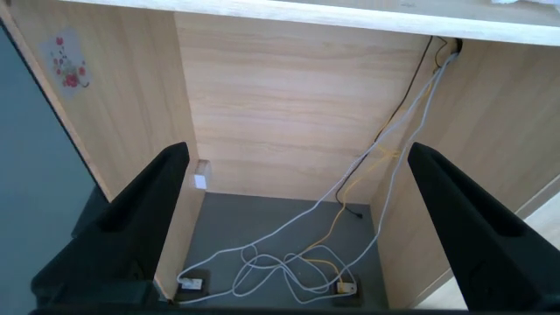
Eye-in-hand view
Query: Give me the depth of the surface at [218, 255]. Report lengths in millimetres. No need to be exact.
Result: 1034 mm.
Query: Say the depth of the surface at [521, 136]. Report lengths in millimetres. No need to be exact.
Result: 524 mm.
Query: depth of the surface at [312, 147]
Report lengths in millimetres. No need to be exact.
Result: 994 mm.
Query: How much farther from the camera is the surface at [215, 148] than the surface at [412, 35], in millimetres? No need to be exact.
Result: 296 mm.
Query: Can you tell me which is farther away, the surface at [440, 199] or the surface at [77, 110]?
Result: The surface at [77, 110].
